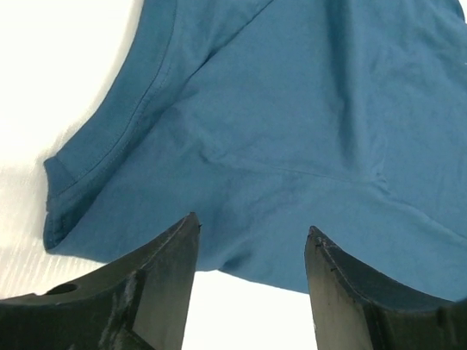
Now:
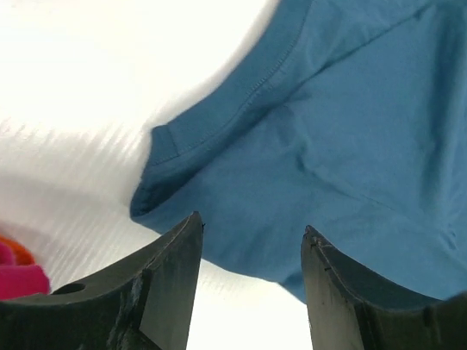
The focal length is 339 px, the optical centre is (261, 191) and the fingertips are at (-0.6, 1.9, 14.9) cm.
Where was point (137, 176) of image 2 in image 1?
[41, 211]
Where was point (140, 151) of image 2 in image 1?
[36, 186]
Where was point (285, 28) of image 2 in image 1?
[156, 29]
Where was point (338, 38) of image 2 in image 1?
[216, 24]
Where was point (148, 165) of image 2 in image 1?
[49, 198]
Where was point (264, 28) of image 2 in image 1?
[134, 35]
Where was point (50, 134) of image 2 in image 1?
out of view
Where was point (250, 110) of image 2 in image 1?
[143, 117]
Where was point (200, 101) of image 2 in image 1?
[84, 124]
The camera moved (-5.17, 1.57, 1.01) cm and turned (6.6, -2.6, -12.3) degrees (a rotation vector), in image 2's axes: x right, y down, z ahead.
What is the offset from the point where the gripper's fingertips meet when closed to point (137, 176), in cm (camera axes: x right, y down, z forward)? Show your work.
Match in image 1: (41, 211)
Lens distortion: small
With the camera's turn undone = (41, 211) rotated by (-6.6, 2.6, 12.3) degrees = (58, 204)
Shift in x = 58 - 137 = -79 px
Pixels from centre = 58 - 261 = -203 px
Depth = (focal length · move right - pixels from centre · move ahead) / shift = (339 · (-5.17) - (-203) · 1.01) / (-79) = (-1752.63 - (-205.03)) / (-79) = -1547.6 / (-79) = 19.6 cm
Right of the camera = (x - centre x) · depth / focal length = (137 - 261) · 19.6 / 339 = -7.2 cm
Down from the camera = (y - centre y) · depth / focal length = (176 - 191) · 19.6 / 339 = -0.9 cm
From the fingertips = (right, down, depth) - fingertips = (-7.2, -0.9, 19.6) - (-0.6, 1.9, 14.9) = (-6.6, -2.8, 4.7) cm
Between the fingers? no
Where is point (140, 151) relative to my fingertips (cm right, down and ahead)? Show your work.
Match in image 1: (36, 186)
Lens distortion: small
With the camera's turn undone = (36, 186) rotated by (-6.6, 2.6, 12.3) degrees = (60, 180)
Shift in x = 60 - 140 = -80 px
Pixels from centre = 60 - 261 = -201 px
Depth = (focal length · move right - pixels from centre · move ahead) / shift = (339 · (-5.17) - (-201) · 1.01) / (-80) = (-1752.63 - (-203.01)) / (-80) = -1549.62 / (-80) = 19.4 cm
Right of the camera = (x - centre x) · depth / focal length = (140 - 261) · 19.4 / 339 = -6.9 cm
Down from the camera = (y - centre y) · depth / focal length = (151 - 191) · 19.4 / 339 = -2.3 cm
From the fingertips = (right, down, depth) - fingertips = (-6.9, -2.3, 19.4) - (-0.6, 1.9, 14.9) = (-6.3, -4.2, 4.5) cm
Between the fingers? no
